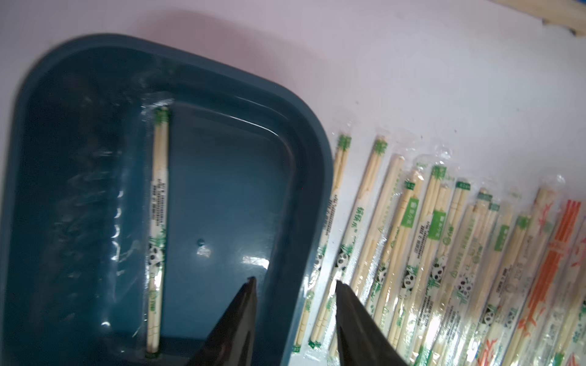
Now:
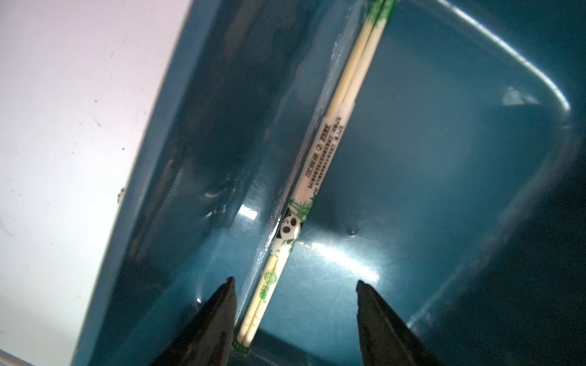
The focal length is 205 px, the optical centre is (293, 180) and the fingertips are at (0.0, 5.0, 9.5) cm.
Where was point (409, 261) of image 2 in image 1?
[244, 253]
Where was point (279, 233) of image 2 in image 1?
[149, 261]
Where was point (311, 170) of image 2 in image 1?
[154, 214]
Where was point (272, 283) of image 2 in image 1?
[156, 297]
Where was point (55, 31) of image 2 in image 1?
out of view
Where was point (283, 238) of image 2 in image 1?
[152, 263]
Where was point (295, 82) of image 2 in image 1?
[125, 166]
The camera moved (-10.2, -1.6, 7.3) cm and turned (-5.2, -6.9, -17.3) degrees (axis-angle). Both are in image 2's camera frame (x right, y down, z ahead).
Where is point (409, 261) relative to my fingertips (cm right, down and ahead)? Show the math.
Same point in image 1: (244, 253)
Lens distortion: small
Without the rotation = (244, 253) rotated by (5.2, 6.9, 17.3) degrees = (254, 218)
Parallax in x = 254 - 409 = -155 px
Pixels from centre = 254 - 293 = -39 px
Depth = (focal length * move right - pixels from centre * move ahead) / parallax = (205 * (-10.2) - (-39) * 7.3) / (-155) = (-2091 - (-284.7)) / (-155) = -1806.3 / (-155) = 11.7 cm
Right of the camera ≈ 6.7 cm
Down from the camera ≈ 4.3 cm
Offset = (right, down, depth) - fingertips = (6.7, 4.3, 11.7) - (0.0, 5.0, 9.5) = (6.7, -0.7, 2.2) cm
Between the fingers? no
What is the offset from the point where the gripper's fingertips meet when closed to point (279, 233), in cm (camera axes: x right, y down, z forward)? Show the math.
Same point in image 1: (149, 261)
Lens distortion: small
Without the rotation = (149, 261) rotated by (5.2, 6.9, 17.3) degrees = (173, 197)
Parallax in x = 173 - 279 = -106 px
Pixels from centre = 173 - 293 = -120 px
Depth = (focal length * move right - pixels from centre * move ahead) / parallax = (205 * (-10.2) - (-120) * 7.3) / (-106) = (-2091 - (-876)) / (-106) = -1215 / (-106) = 11.5 cm
Right of the camera ≈ -0.8 cm
Down from the camera ≈ 2.8 cm
Offset = (right, down, depth) - fingertips = (-0.8, 2.8, 11.5) - (0.0, 5.0, 9.5) = (-0.8, -2.2, 2.0) cm
Between the fingers? no
